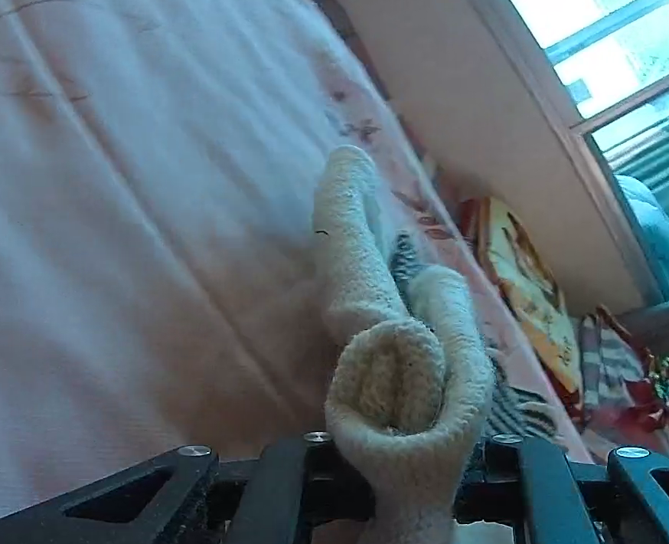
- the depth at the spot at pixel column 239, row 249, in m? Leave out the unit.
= 0.22
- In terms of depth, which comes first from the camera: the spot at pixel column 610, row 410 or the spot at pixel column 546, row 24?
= spot at pixel column 610, row 410
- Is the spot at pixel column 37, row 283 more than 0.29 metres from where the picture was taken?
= no
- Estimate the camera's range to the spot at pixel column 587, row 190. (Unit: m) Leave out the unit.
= 1.80
